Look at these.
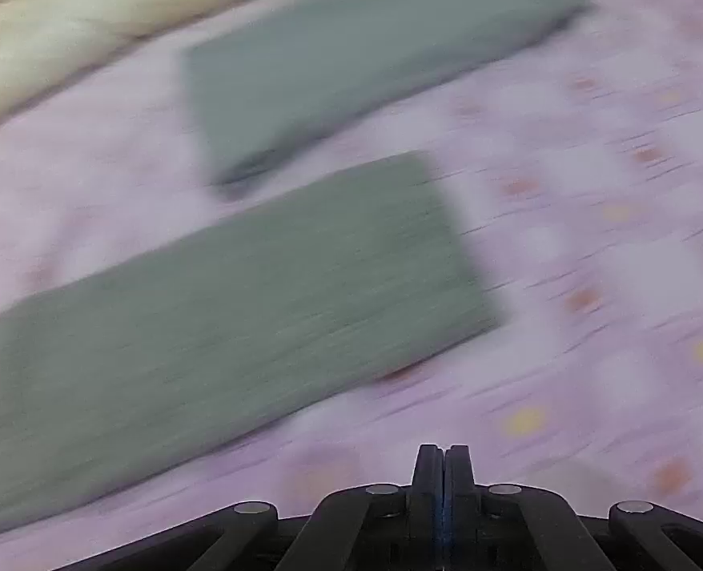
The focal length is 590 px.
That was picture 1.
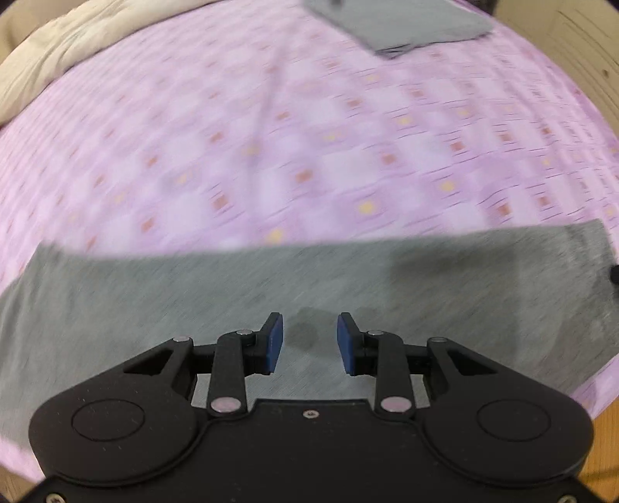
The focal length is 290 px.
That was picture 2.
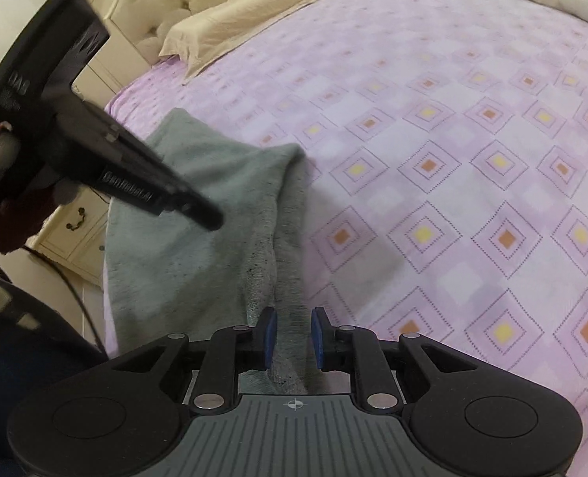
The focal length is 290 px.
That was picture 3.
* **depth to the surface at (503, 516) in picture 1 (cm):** 9.0
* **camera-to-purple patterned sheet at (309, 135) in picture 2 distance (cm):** 25.0
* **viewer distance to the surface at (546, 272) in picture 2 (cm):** 18.0
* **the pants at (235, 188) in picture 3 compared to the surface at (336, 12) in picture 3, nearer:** pants at (235, 188) in picture 3
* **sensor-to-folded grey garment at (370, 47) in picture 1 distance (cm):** 41.7
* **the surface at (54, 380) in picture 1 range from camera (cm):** 30.0
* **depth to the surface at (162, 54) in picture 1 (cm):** 61.2
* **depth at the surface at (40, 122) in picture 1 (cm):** 62.7
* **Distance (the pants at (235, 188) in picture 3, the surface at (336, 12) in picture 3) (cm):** 58.6
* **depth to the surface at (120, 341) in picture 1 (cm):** 30.1
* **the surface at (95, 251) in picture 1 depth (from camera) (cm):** 37.3
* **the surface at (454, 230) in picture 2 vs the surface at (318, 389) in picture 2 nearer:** surface at (318, 389) in picture 2
